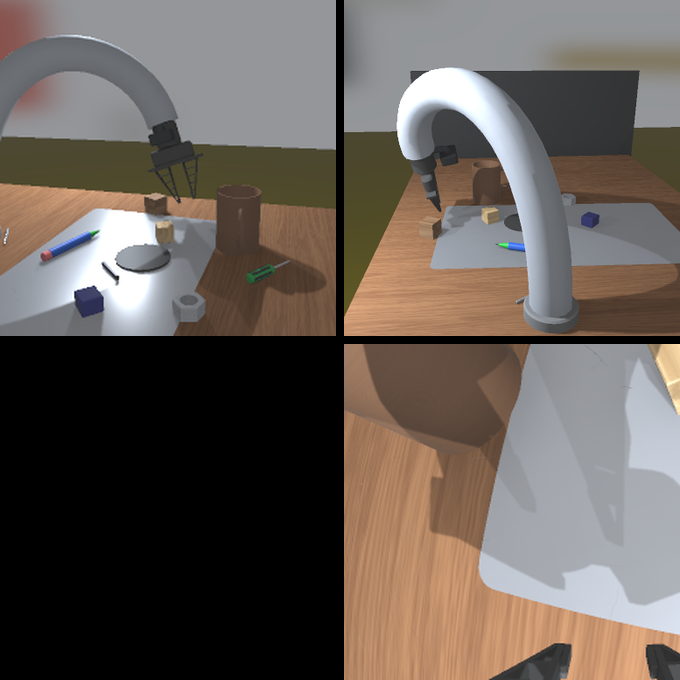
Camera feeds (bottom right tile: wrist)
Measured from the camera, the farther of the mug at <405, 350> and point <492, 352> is point <492, 352>.
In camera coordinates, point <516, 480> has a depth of 20.4 centimetres.
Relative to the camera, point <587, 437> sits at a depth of 18.6 centimetres.
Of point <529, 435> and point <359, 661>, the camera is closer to point <529, 435>.
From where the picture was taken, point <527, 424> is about 20.7 centimetres away.
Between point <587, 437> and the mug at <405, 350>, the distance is 9.6 centimetres.
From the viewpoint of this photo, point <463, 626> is 20.9 centimetres away.
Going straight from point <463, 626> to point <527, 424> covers 11.6 centimetres.
